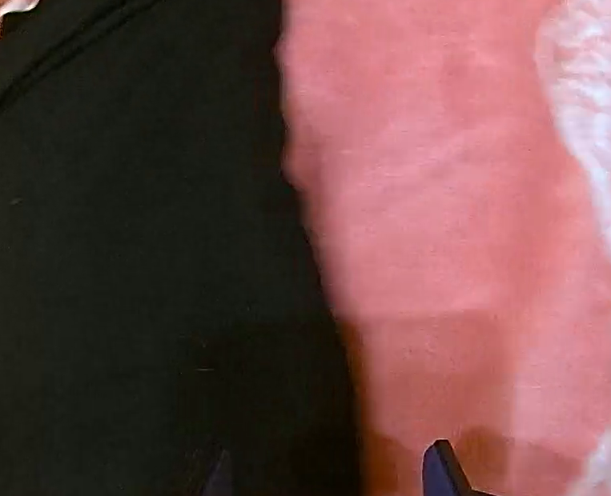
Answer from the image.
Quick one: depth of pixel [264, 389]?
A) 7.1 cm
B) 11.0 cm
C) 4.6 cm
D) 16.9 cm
D) 16.9 cm

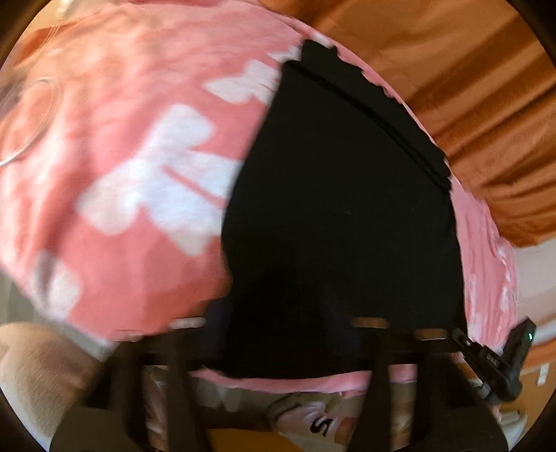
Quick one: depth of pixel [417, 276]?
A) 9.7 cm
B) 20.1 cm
B) 20.1 cm

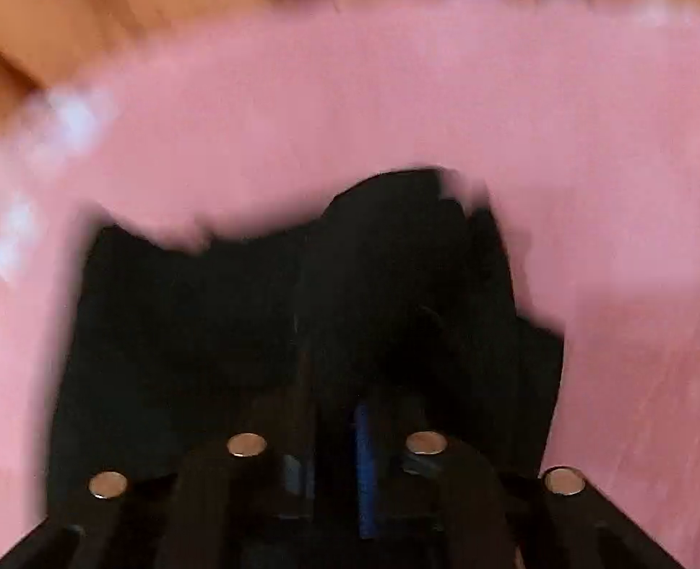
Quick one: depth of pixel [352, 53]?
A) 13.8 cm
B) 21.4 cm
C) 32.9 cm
C) 32.9 cm

